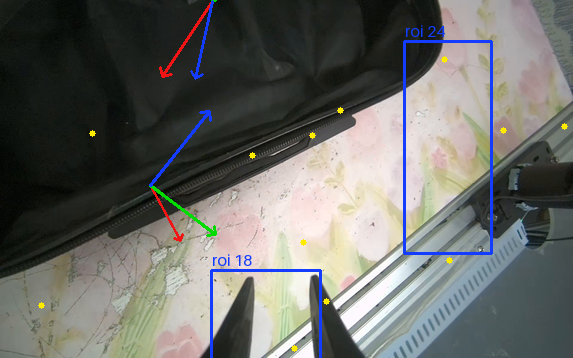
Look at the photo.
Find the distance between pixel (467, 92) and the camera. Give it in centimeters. 33.6 cm.
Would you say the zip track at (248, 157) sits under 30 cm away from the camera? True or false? True.
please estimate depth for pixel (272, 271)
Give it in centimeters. 24.4 cm.
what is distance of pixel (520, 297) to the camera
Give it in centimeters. 32.2 cm.
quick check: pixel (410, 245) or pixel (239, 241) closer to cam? Pixel (239, 241).
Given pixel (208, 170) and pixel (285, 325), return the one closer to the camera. Pixel (208, 170).
